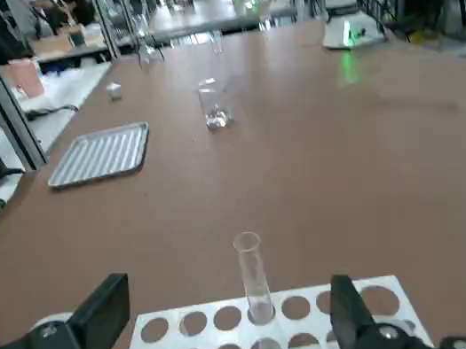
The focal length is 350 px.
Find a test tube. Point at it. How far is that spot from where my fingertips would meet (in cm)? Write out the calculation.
Where the fingertips would meet: pixel (231, 279), depth ≈ 15.6 cm
Test tube: pixel (247, 242), depth ≈ 26.2 cm
Forward = object depth - fingertip depth = 26.2 - 15.6 = 10.6 cm
Right of the fingertips ≈ 0.6 cm
Down from the fingertips ≈ 0.6 cm
Straight-line distance = √(forward² + right² + down²) = √(10.6² + 0.6² + 0.6²) = 10.6 cm
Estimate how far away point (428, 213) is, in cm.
47.7
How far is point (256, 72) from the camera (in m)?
1.197
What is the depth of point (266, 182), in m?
0.606
